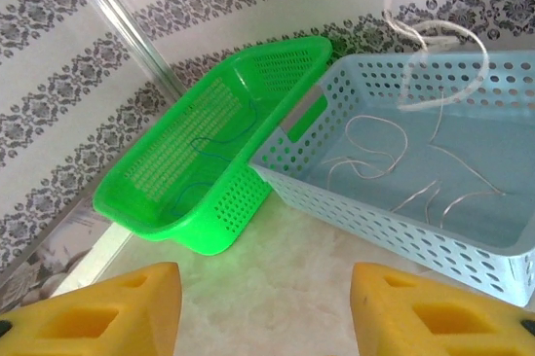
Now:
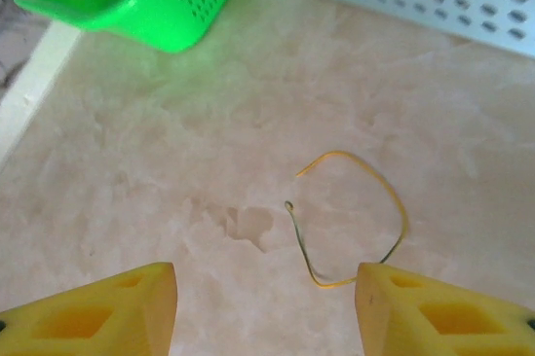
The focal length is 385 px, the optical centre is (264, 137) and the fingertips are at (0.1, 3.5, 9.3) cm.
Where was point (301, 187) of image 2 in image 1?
out of view
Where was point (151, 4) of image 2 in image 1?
[198, 223]
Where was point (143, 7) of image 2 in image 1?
[192, 225]
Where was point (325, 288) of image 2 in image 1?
out of view
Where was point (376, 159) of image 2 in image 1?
out of view
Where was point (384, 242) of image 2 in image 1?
out of view
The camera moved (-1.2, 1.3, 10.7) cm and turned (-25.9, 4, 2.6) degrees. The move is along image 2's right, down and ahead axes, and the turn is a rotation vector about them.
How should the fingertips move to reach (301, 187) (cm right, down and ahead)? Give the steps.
Same point in image 1: out of view, so can't triangulate
Estimated depth ≈ 26.0 cm
Right of the camera = (x − centre x) × depth ÷ focal length = (301 − 264) × 26.0 ÷ 385 = 2.5 cm
Down from the camera = (y − centre y) × depth ÷ focal length = (187 − 137) × 26.0 ÷ 385 = 3.4 cm
From the fingertips = (right, down, depth) − fingertips = (2.5, 3.4, 26.0) − (0.1, 3.5, 9.3) = (2.4, -0.1, 16.7) cm
Between the fingers? no
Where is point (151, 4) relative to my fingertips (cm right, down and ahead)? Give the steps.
Same point in image 1: (198, 223)
Lens distortion: small
Corrected for the turn = (198, 223) rotated by (25.9, -4, -2.6) degrees = (169, 50)
Shift in y = 50 − 4 = 46 px
Pixels from centre = 50 − 137 = -87 px
Depth = (focal length × move down − pixels from centre × move ahead) ÷ shift = (385 × 1.3 − (-87) × 10.7) ÷ 46 = (500.5 − (-930.9)) ÷ 46 = 1431.4 ÷ 46 = 31.1 cm
Right of the camera ≈ -9.2 cm
Down from the camera ≈ -10.9 cm
From the fingertips = (right, down, depth) − fingertips = (-9.2, -10.9, 31.1) − (0.1, 3.5, 9.3) = (-9.3, -14.4, 21.8) cm
Between the fingers? no
